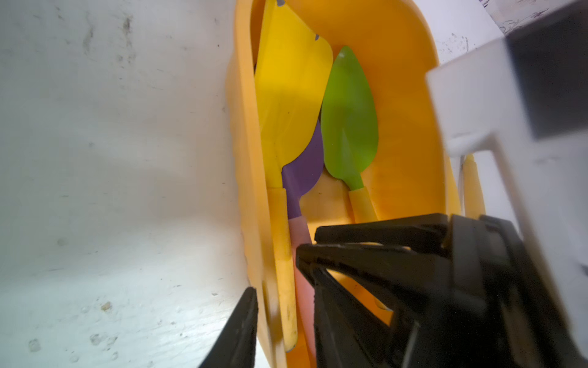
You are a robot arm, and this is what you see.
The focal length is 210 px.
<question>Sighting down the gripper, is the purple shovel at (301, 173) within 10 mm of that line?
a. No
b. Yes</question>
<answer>a</answer>
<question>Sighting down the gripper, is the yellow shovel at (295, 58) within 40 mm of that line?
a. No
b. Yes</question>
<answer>a</answer>
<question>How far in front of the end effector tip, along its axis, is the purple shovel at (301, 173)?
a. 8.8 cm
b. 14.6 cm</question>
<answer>a</answer>
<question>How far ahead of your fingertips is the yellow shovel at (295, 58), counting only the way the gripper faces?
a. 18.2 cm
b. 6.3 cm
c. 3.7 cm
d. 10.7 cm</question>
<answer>d</answer>
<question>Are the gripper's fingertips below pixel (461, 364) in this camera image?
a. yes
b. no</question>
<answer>b</answer>
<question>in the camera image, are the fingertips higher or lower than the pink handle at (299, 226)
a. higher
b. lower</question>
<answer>b</answer>
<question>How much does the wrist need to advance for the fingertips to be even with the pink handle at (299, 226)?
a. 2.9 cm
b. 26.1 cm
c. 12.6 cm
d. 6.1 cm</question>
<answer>d</answer>
